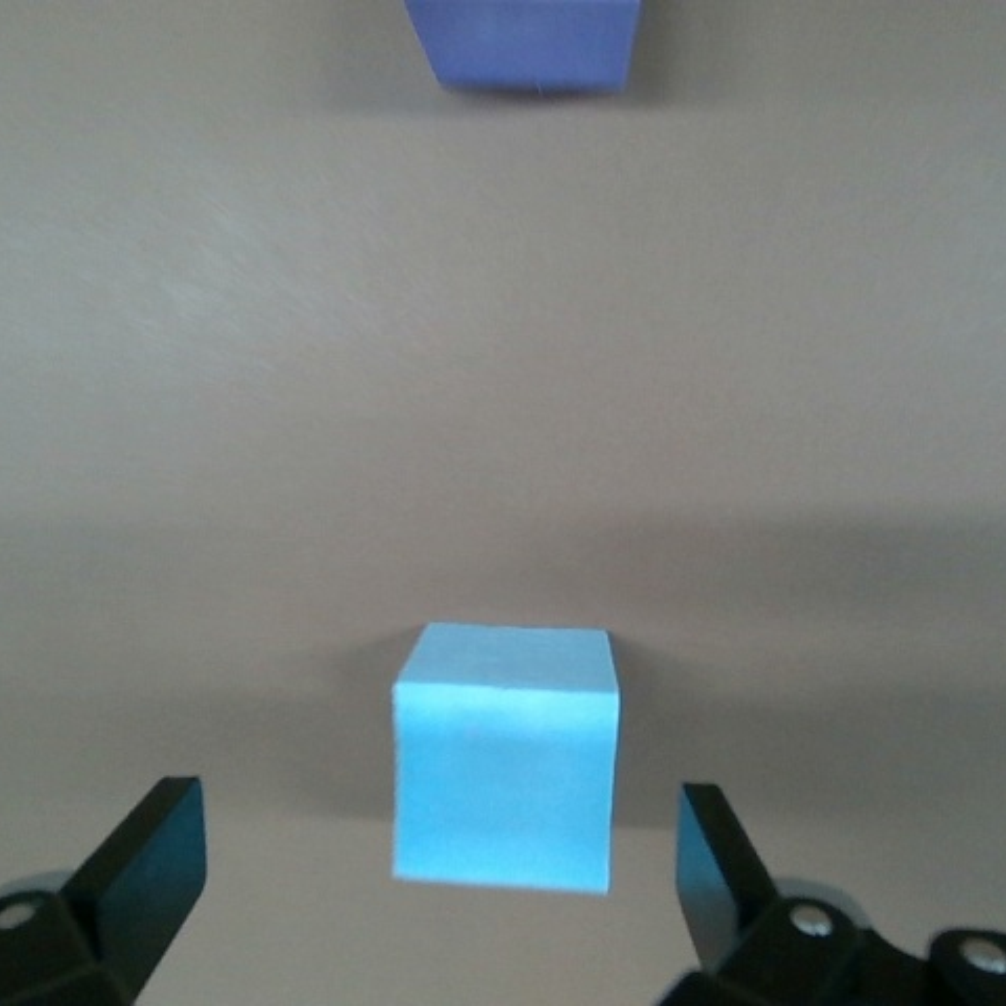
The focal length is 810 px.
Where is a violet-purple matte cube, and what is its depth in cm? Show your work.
Location: (529, 42)
Edge pixels: (422, 47), (631, 47)
Apparent size = 631 - 422 = 209 px
Physical size ≈ 5.7 cm
Depth = focal length · physical size / apparent size = 810 · 5.7 / 209 = 22.1 cm
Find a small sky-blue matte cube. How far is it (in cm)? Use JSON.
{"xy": [508, 757], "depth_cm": 21.5}
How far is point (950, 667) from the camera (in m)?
0.268
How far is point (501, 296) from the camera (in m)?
0.261
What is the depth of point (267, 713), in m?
0.288
